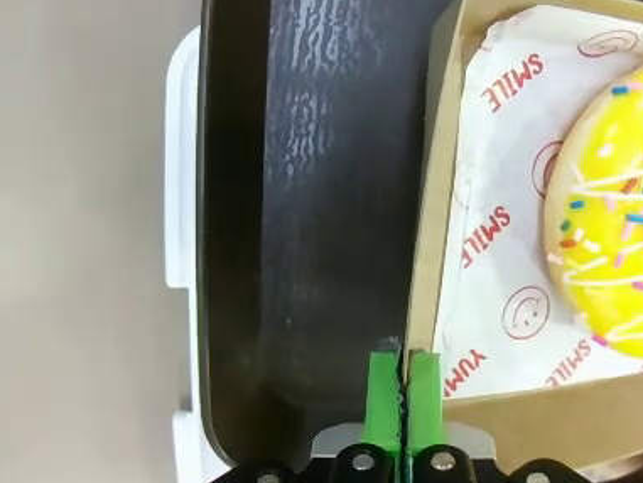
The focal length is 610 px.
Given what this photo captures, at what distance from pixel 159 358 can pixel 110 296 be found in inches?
2.36

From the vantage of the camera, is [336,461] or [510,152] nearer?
[336,461]

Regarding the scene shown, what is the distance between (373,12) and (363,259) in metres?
0.09

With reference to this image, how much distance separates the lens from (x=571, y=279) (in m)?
0.15

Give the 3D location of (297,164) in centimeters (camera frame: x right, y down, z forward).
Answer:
(-0.8, -2.6, 20.5)

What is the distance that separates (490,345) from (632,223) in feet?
0.18

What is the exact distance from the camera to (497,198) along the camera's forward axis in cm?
15.8

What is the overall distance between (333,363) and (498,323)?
73 millimetres

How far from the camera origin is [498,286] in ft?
0.55

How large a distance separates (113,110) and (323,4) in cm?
25.8

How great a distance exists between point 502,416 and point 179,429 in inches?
12.58

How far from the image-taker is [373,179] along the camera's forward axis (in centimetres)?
21.0

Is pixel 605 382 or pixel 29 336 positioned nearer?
pixel 605 382

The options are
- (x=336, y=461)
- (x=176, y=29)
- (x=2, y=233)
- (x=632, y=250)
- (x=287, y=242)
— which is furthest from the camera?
(x=2, y=233)

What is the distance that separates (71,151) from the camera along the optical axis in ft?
1.35

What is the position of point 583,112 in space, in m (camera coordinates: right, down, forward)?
(0.071, -0.035, 0.153)

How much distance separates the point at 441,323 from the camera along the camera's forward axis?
0.550 feet

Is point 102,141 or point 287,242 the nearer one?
point 287,242

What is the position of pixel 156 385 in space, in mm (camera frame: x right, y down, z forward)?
(-130, 112, 456)

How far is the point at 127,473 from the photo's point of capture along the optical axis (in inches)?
18.81

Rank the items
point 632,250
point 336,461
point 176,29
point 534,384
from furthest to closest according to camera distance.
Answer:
point 176,29 → point 534,384 → point 632,250 → point 336,461

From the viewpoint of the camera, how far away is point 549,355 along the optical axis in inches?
7.11

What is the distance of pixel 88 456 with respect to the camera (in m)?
0.47
